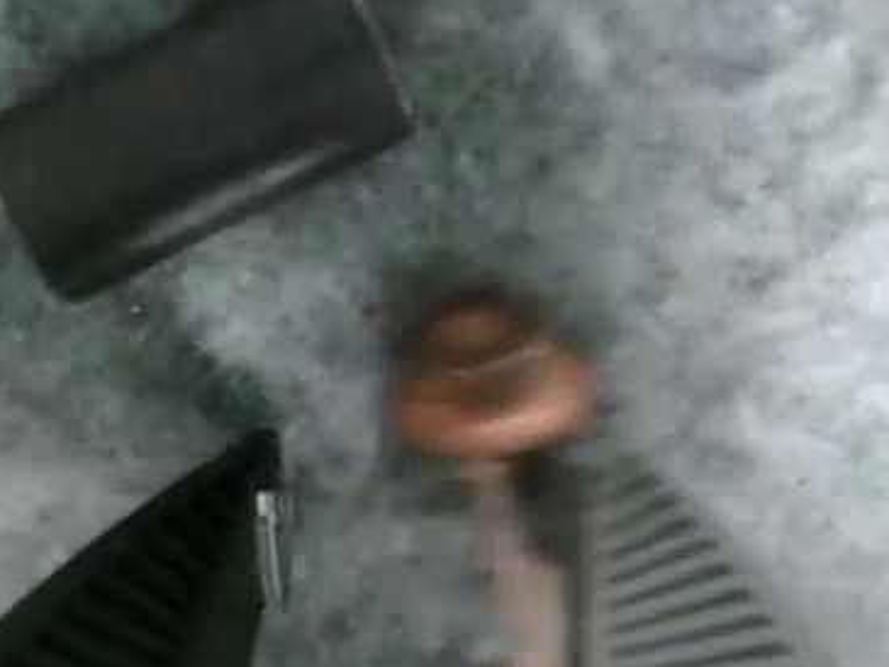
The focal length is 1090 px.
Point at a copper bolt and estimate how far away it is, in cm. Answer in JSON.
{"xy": [502, 451], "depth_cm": 10.8}
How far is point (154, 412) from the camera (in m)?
0.111
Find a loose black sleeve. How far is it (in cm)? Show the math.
Position in the image: (193, 120)
Opposite edges: (6, 213), (378, 33)
Size in the image = √((378 - 6)² + (213 - 33)²) = 413 px
True size ≈ 3.3 cm
Depth = focal length × true size / size in the image = 1090 × 3.3 / 413 = 8.7 cm
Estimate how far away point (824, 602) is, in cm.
13.1
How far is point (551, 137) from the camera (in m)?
0.105
